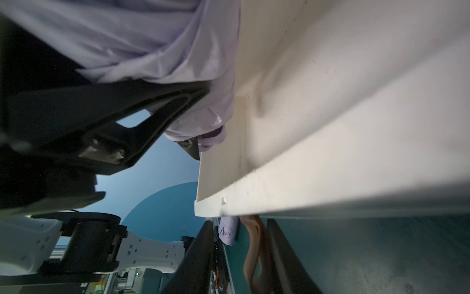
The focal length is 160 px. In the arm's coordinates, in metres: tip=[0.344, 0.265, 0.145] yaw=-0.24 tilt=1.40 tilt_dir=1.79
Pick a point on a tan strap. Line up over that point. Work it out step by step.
Tan strap: at (254, 244)
Going straight down, the gripper lands at: (388, 245)
Error right in the picture ≈ 0.014 m, ignoring height (the point only appears left of the landing spot because of the viewpoint)
Error up in the picture ≈ -0.006 m
Picture right, in the arm's axes = (cos(yaw), sin(yaw)) = (cos(-0.24), sin(-0.24)) = (0.971, -0.238)
Picture up, in the arm's axes = (-sin(yaw), cos(yaw)) = (0.238, 0.971)
Move = error right · picture right + error up · picture up = 0.014 · (0.971, -0.238) + (-0.006) · (0.238, 0.971) = (0.012, -0.009) m
Target = tip + move = (0.344, 0.265) + (0.012, -0.009) = (0.356, 0.256) m
Distance to move = √(0.012² + (-0.009)²) = 0.015 m
Lined up already (within 0.02 m)? 0.015 < 0.02, so yes
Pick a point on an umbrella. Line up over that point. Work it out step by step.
Umbrella: at (152, 38)
Going straight down, the gripper lands at: (388, 245)
Error right in the picture ≈ 0.061 m, ignoring height (the point only appears left of the landing spot because of the viewpoint)
Error up in the picture ≈ 0.049 m
Picture right, in the arm's axes = (cos(yaw), sin(yaw)) = (cos(-0.24), sin(-0.24)) = (0.971, -0.238)
Picture up, in the arm's axes = (-sin(yaw), cos(yaw)) = (0.238, 0.971)
Move = error right · picture right + error up · picture up = 0.061 · (0.971, -0.238) + 0.049 · (0.238, 0.971) = (0.071, 0.033) m
Target = tip + move = (0.344, 0.265) + (0.071, 0.033) = (0.415, 0.298) m
Distance to move = √(0.071² + 0.033²) = 0.078 m
Lined up already (within 0.02 m)? 0.078 ≥ 0.02, so no
